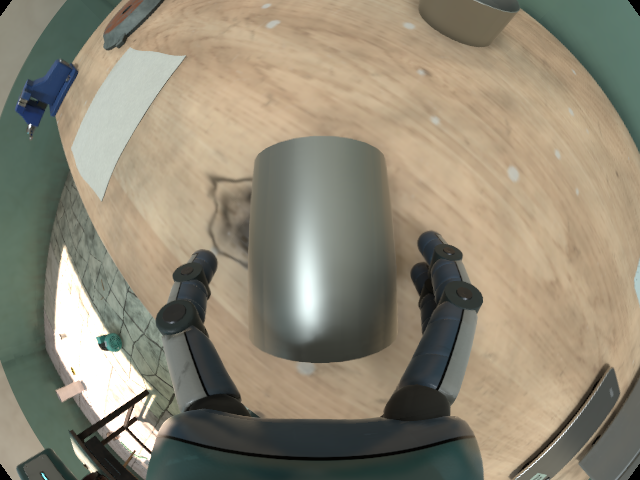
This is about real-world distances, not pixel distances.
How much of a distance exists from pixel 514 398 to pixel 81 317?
2.856 metres

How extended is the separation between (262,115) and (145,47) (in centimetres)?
28.5

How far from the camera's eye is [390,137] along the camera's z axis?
0.155 meters

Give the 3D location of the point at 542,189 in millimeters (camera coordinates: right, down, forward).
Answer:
(195, -44, 137)

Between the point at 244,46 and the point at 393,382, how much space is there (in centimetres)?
33.4

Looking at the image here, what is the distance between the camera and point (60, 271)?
1.416 meters

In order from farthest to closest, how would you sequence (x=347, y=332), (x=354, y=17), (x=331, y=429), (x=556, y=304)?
1. (x=354, y=17)
2. (x=556, y=304)
3. (x=347, y=332)
4. (x=331, y=429)

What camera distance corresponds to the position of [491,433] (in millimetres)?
139

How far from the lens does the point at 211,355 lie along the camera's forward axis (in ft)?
0.201

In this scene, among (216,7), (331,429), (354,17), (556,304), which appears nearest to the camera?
(331,429)

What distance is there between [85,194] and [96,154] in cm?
5.7

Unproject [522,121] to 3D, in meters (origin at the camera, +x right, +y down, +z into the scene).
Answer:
(0.185, -0.108, 0.138)

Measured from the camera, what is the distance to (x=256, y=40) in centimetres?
17.0

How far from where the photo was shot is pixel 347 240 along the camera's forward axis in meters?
0.087

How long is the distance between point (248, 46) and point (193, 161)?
131 mm

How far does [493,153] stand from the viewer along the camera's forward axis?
144 millimetres

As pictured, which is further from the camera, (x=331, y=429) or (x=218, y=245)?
(x=218, y=245)

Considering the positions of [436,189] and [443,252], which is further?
[436,189]

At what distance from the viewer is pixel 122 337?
124.7cm

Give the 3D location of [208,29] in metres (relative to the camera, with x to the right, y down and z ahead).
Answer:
(-0.134, -0.253, 0.179)

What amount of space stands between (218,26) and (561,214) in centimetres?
41.4

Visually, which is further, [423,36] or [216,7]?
[216,7]

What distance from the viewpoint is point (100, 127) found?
201mm
